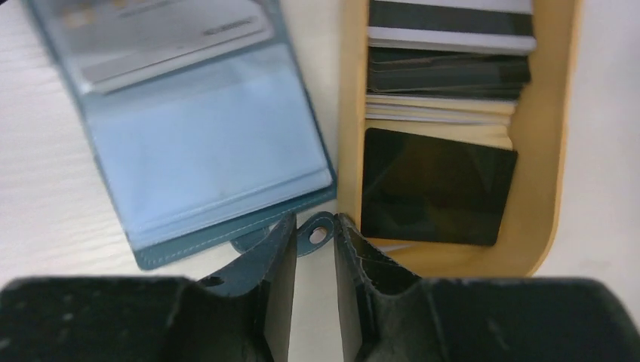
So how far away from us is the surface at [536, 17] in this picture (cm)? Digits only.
15.2

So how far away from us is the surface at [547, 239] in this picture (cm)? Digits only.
14.9

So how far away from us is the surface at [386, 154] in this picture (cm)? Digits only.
15.5

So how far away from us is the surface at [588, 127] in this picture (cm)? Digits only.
20.1

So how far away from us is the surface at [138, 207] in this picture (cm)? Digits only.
15.0

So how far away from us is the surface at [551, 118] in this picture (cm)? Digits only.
15.0

